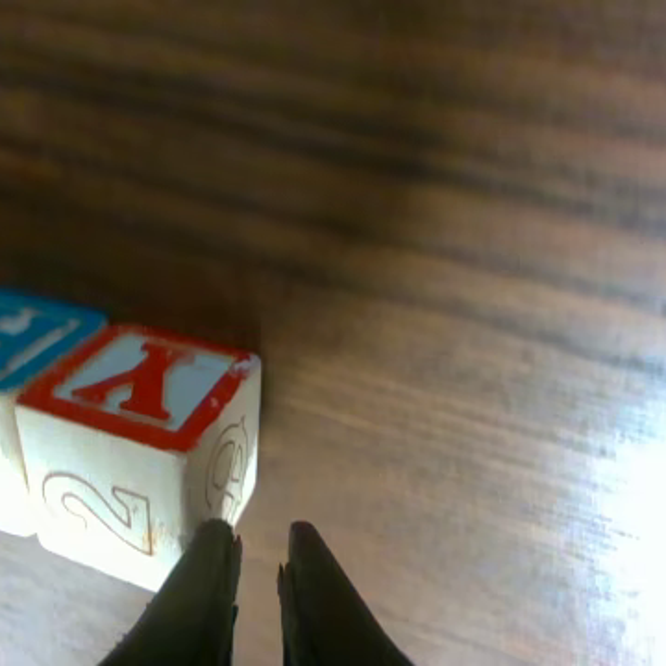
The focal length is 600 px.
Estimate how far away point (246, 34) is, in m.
0.085
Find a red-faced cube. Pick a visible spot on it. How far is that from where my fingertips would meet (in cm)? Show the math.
Where the fingertips would meet: pixel (254, 551), depth ≈ 9.5 cm
Red-faced cube: pixel (139, 413), depth ≈ 8.9 cm
Forward = object depth - fingertip depth = 8.9 - 9.5 = -0.6 cm
Right of the fingertips ≈ -1.7 cm
Down from the fingertips ≈ -2.3 cm
Straight-line distance = √(forward² + right² + down²) = √((-0.6)² + (-1.7)² + (-2.3)²) = 2.9 cm
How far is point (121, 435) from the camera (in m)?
0.085
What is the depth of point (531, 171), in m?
0.080
